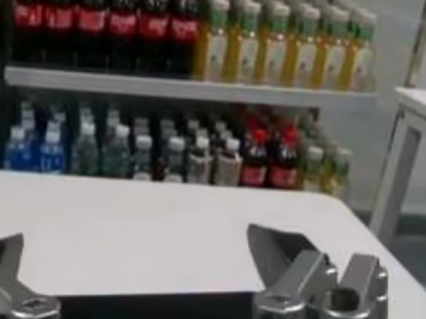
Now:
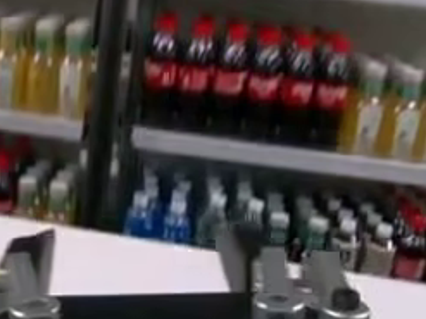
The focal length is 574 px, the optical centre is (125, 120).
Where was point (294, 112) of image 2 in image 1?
[151, 45]
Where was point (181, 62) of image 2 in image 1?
[47, 3]
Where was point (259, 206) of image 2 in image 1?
[126, 131]
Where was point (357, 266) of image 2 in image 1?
[211, 177]
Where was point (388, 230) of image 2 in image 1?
[236, 144]
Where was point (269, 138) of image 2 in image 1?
[131, 70]
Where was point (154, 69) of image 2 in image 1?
[21, 10]
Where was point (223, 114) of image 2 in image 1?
[88, 49]
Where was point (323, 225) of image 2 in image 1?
[181, 143]
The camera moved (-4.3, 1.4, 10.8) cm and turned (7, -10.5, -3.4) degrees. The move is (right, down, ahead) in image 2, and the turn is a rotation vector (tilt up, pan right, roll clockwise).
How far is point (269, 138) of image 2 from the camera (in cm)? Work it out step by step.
In image 1: (131, 70)
Lens distortion: small
Without the rotation = (131, 70) rotated by (-7, 10.5, 3.4) degrees = (238, 144)
Shift in x = 238 - 269 = -31 px
Pixels from centre = 238 - 125 = 113 px
Depth = (focal length * move right - pixels from centre * move ahead) / shift = (574 * (-4.3) - 113 * 10.8) / (-31) = (-2468.2 - 1220.4) / (-31) = -3688.6 / (-31) = 119.0 cm
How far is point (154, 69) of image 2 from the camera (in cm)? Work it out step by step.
In image 1: (21, 10)
Lens distortion: small
Without the rotation = (21, 10) rotated by (-7, 10.5, 3.4) degrees = (133, 80)
Shift in x = 133 - 154 = -21 px
Pixels from centre = 133 - 125 = 8 px
Depth = (focal length * move right - pixels from centre * move ahead) / shift = (574 * (-4.3) - 8 * 10.8) / (-21) = (-2468.2 - 86.4) / (-21) = -2554.6 / (-21) = 121.6 cm
